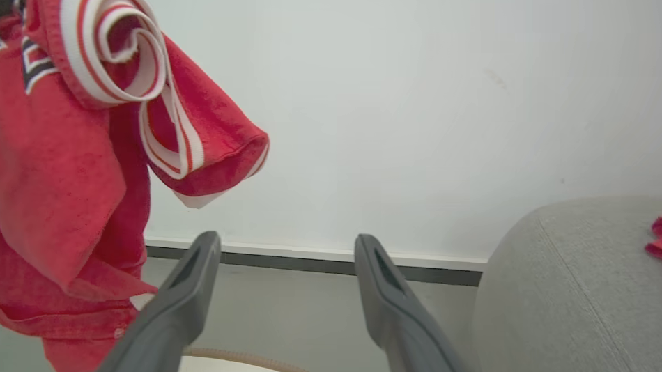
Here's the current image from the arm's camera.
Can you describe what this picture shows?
A gripper's view of a room with a white wall, where red cloth with white and red striped edging hangs at the left and a rounded grey upholstered object stands at the right.
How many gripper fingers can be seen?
Two.
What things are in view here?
A red garment with striped trim, two grey gripper fingers, a rounded grey fabric-covered object, part of a pale round object, a white wall and a grey floor.
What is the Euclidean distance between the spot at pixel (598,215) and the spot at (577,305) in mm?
About 129 mm.
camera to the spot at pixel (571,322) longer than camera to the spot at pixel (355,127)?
No.
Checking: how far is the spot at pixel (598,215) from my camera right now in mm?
About 383 mm.
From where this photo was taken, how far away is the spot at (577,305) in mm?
About 303 mm.
